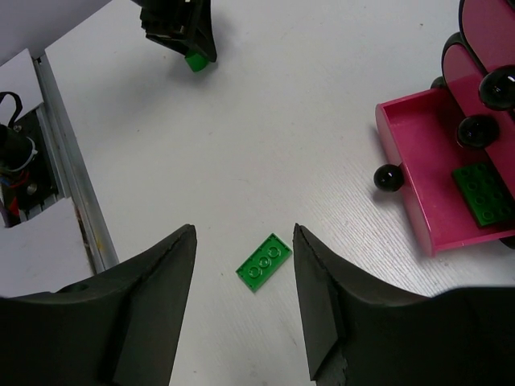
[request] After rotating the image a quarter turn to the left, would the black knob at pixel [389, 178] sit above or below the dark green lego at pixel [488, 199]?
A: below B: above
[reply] A
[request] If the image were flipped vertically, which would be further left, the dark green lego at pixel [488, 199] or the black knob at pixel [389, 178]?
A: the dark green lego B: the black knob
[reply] B
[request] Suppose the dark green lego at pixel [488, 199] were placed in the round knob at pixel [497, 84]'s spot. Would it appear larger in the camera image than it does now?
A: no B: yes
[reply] B
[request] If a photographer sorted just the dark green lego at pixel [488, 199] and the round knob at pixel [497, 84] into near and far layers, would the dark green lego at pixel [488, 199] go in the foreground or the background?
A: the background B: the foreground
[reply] A
